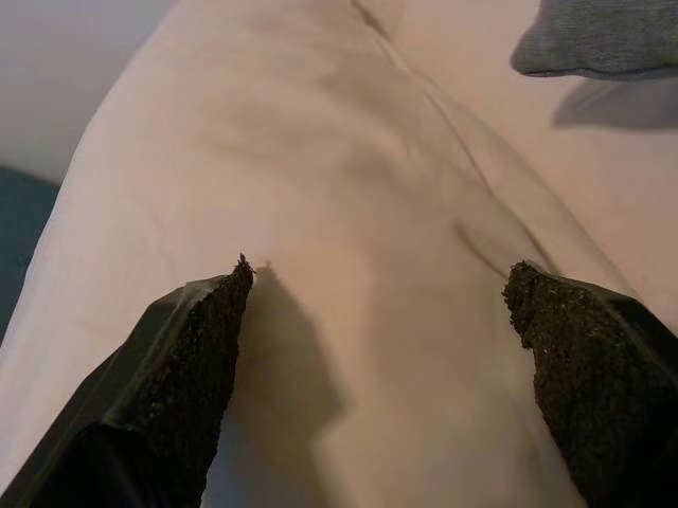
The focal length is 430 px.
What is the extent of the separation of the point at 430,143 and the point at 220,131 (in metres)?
0.083

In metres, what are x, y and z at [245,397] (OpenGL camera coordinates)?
(-0.021, -0.032, -0.092)

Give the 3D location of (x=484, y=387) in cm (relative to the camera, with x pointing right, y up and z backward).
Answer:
(3.2, -3.1, -9.4)

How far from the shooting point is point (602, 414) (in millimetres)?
71

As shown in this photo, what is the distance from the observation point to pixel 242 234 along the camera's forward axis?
125 millimetres

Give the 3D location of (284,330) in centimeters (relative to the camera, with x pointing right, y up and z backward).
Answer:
(-1.3, -2.0, -10.2)

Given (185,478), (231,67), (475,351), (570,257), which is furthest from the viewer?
(231,67)

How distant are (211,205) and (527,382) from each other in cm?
9.8

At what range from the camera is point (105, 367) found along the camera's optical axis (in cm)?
6.7

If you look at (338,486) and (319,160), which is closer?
(338,486)

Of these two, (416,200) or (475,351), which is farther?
(416,200)

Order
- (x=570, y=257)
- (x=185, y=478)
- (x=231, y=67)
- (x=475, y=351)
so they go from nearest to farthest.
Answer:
(x=185, y=478), (x=475, y=351), (x=570, y=257), (x=231, y=67)

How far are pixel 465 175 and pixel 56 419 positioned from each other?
14.6cm

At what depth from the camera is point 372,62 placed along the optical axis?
0.245 metres

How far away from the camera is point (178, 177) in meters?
0.141

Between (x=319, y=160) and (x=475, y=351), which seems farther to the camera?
(x=319, y=160)

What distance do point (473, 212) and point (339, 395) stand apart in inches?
3.15

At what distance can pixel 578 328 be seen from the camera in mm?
79

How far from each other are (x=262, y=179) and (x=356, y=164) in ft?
0.107

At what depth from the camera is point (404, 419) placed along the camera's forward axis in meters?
0.090

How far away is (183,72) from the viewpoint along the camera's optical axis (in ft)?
0.663

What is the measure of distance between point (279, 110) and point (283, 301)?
0.314 ft

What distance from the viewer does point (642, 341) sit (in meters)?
0.067
